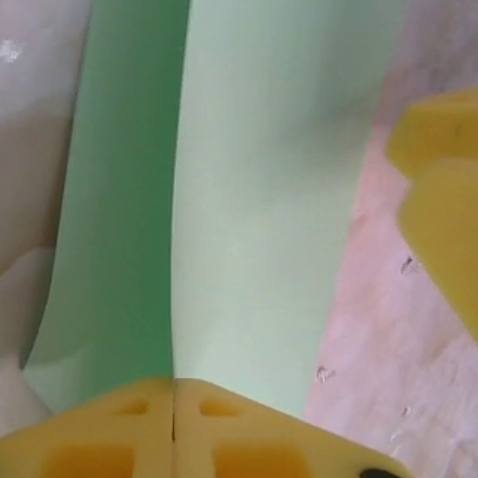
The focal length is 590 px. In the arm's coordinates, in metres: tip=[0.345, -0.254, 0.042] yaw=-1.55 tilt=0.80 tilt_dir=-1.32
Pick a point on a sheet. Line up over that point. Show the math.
Sheet: pixel (270, 128)
Where the gripper would land: (81, 347)
Error right in the picture ≈ 0.056 m
Error up in the picture ≈ 0.035 m
Picture right, in the arm's axes = (cos(yaw), sin(yaw)) = (cos(-1.55), sin(-1.55)) = (0.021, -1.000)
Picture up, in the arm's axes = (-sin(yaw), cos(yaw)) = (1.000, 0.021)
Move = error right * picture right + error up * picture up = 0.056 * (0.021, -1.000) + 0.035 * (1.000, 0.021) = (0.036, -0.055) m
Goal = tip + move = (0.345, -0.254) + (0.036, -0.055) = (0.381, -0.309) m
Distance to move = sqrt(0.036^2 + (-0.055)^2) = 0.066 m
Lined up before moving (within 0.02 m)? 0.066 >= 0.02, so no
